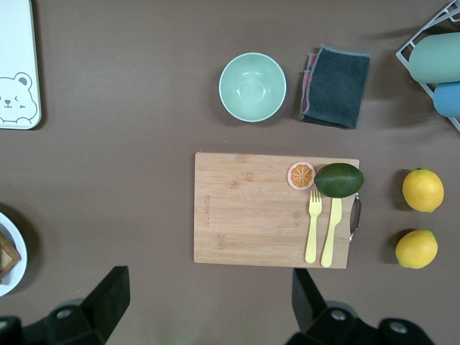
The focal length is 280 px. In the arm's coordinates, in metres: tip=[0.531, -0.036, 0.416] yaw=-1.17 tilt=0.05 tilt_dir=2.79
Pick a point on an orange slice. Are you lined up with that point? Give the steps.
Orange slice: at (300, 172)
Where the gripper would land: (230, 173)
Gap right in the image: about 0.139 m
Gap up in the image: about 0.000 m
Image right, in the arm's axes = (cos(yaw), sin(yaw)) = (cos(-1.17), sin(-1.17)) = (0.390, -0.921)
Image up, in the arm's axes = (-sin(yaw), cos(yaw)) = (0.921, 0.390)
Move = gap right * image right + gap up * image up = 0.139 * (0.390, -0.921) + 0.000 * (0.921, 0.390) = (0.054, -0.128) m
New position = tip + move = (0.531, -0.036) + (0.054, -0.128) = (0.585, -0.164) m
Distance to move = sqrt(0.054^2 + (-0.128)^2) = 0.139 m
Lined up (within 0.02 m)? 0.139 >= 0.02, so no
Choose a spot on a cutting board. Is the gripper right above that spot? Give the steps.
Cutting board: at (253, 219)
Where the gripper would land: (230, 173)
Gap right in the image: about 0.045 m
Gap up in the image: about -0.098 m
Image right, in the arm's axes = (cos(yaw), sin(yaw)) = (cos(-1.17), sin(-1.17)) = (0.390, -0.921)
Image up, in the arm's axes = (-sin(yaw), cos(yaw)) = (0.921, 0.390)
Move = gap right * image right + gap up * image up = 0.045 * (0.390, -0.921) + (-0.098) * (0.921, 0.390) = (-0.073, -0.080) m
New position = tip + move = (0.531, -0.036) + (-0.073, -0.080) = (0.458, -0.116) m
Distance to move = sqrt((-0.073)^2 + (-0.080)^2) = 0.108 m
Lined up (within 0.02 m)? 0.108 >= 0.02, so no
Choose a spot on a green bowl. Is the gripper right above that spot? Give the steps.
Green bowl: at (253, 80)
Where the gripper would land: (230, 173)
Gap right in the image: about 0.046 m
Gap up in the image: about 0.179 m
Image right, in the arm's axes = (cos(yaw), sin(yaw)) = (cos(-1.17), sin(-1.17)) = (0.390, -0.921)
Image up, in the arm's axes = (-sin(yaw), cos(yaw)) = (0.921, 0.390)
Move = gap right * image right + gap up * image up = 0.046 * (0.390, -0.921) + 0.179 * (0.921, 0.390) = (0.183, 0.027) m
New position = tip + move = (0.531, -0.036) + (0.183, 0.027) = (0.714, -0.009) m
Distance to move = sqrt(0.183^2 + 0.027^2) = 0.185 m
Lined up (within 0.02 m)? 0.185 >= 0.02, so no
